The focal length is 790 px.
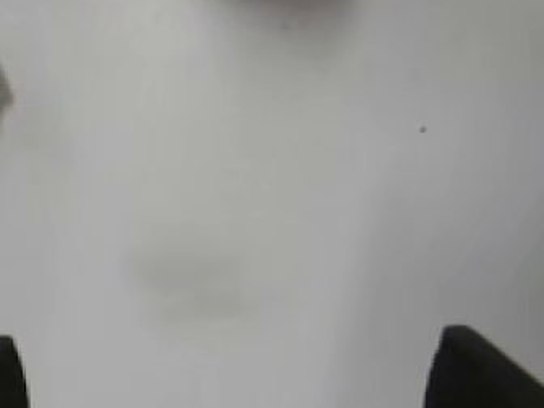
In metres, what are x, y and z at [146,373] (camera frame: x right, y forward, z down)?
(-0.055, 0.345, 0.075)

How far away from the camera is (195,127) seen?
0.33 meters

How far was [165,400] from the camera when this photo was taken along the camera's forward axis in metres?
0.35

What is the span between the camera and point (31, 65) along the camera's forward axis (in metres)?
0.33

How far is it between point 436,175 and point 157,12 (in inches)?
5.03

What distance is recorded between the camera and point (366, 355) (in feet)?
1.08

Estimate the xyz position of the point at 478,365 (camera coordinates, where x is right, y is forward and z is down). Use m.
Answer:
(0.027, 0.107, 0.021)

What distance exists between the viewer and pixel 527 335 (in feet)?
1.04

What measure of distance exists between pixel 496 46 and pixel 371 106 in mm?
50

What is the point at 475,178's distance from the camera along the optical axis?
31.1 cm

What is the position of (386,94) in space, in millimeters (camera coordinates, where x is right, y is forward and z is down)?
(44, 311, -42)

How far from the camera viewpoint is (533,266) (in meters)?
0.31

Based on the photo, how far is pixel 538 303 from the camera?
0.32m

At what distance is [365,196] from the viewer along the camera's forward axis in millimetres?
319

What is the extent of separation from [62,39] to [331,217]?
0.13m

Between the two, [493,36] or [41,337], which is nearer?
[493,36]

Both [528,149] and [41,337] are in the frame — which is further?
[41,337]

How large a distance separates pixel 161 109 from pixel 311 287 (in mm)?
96

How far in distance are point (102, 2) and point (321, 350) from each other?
16.9 centimetres

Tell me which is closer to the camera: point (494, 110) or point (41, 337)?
point (494, 110)

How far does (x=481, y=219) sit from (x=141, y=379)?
159 mm
